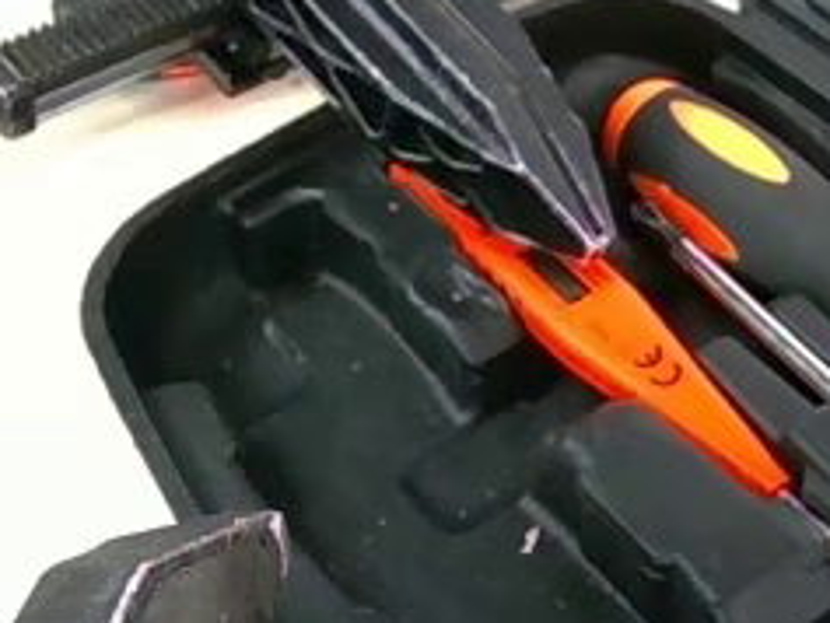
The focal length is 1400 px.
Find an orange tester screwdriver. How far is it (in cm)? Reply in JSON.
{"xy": [579, 313], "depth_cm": 23.5}
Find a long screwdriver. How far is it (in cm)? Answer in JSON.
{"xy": [726, 183], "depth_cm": 24.7}
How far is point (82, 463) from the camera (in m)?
0.25
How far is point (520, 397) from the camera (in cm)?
24.3
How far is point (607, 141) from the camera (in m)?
0.26
